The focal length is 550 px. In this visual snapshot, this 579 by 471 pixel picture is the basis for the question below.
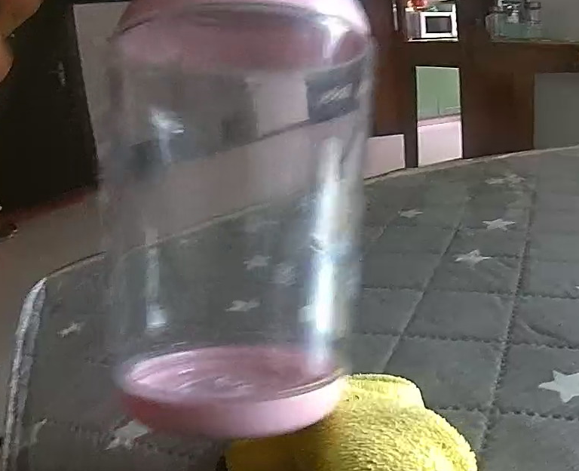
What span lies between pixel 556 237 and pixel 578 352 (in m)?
0.156

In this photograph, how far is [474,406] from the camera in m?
0.231

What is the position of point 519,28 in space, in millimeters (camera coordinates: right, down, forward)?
(1020, -1022, 2406)

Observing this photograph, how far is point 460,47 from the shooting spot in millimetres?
2789

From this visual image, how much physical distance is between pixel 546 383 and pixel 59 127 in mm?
4365

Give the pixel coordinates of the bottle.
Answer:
(238,196)

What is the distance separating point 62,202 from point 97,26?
133.8cm

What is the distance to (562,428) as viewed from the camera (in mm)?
207

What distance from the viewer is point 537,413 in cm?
22.0

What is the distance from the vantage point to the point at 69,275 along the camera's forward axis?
43.7 cm

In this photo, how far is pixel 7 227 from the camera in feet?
11.974

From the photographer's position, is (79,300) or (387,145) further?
(387,145)

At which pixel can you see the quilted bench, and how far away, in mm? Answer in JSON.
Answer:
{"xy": [577, 317], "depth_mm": 286}

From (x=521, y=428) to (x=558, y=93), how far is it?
8.402 feet

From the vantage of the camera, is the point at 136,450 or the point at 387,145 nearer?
the point at 136,450

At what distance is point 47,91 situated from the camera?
3955 mm

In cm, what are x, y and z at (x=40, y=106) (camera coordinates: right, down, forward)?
(-189.6, -103.7, 396.1)

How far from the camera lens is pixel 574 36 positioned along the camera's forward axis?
2.221 metres
